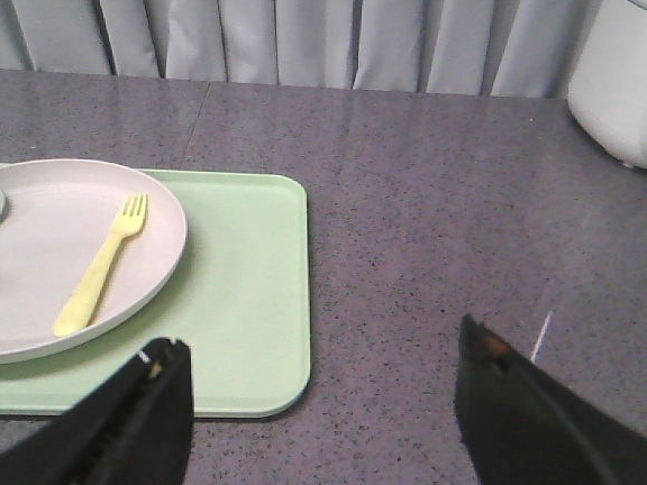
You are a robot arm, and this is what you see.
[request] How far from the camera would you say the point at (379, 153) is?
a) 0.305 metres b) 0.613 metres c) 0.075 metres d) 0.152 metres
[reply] b
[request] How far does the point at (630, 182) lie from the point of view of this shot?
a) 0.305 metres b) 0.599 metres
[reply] b
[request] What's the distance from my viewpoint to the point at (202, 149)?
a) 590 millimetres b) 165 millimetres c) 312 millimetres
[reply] a
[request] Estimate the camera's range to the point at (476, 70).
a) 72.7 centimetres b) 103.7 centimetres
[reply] a
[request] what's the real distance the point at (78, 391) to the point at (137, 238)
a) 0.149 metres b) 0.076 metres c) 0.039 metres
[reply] a
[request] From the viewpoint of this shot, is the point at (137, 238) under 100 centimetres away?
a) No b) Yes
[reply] b
